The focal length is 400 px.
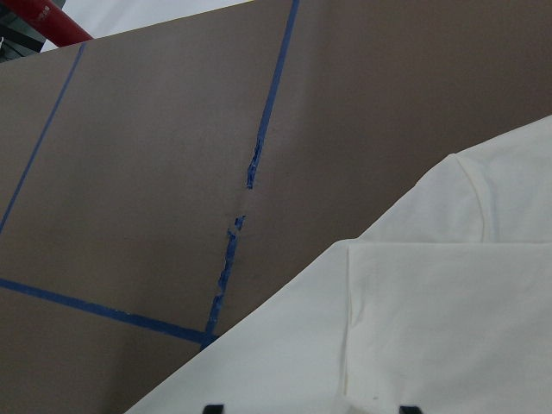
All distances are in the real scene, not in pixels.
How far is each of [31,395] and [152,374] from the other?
0.17 metres

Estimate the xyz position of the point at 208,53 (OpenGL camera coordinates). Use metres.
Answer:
(-0.087, 0.191, -0.502)

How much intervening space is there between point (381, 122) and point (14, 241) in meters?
0.50

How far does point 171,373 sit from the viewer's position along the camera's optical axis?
0.35 metres

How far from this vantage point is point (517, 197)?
0.28 m

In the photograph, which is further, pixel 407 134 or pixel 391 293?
pixel 407 134

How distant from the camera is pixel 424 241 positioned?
0.30 meters

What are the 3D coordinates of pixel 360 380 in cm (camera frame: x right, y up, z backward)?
(5.8, -12.3, -28.0)

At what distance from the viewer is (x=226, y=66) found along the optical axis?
1.564ft

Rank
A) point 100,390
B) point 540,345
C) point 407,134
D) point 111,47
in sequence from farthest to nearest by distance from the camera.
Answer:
point 111,47
point 100,390
point 407,134
point 540,345

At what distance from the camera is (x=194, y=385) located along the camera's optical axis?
33.6 centimetres

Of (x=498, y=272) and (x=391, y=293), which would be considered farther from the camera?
(x=391, y=293)

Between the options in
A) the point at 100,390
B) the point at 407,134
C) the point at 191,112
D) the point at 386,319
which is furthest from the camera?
the point at 191,112

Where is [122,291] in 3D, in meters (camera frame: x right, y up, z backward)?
(-0.162, -0.089, -0.416)

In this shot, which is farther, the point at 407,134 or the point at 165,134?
the point at 165,134

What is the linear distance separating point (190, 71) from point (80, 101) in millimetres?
208

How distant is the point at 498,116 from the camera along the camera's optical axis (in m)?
0.31

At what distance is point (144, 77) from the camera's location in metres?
0.55

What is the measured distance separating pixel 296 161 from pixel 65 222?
318 millimetres

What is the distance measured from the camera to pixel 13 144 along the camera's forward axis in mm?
645

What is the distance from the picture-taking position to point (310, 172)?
36.5 cm

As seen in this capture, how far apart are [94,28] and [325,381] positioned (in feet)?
2.73

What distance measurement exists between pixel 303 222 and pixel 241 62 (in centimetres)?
22.6
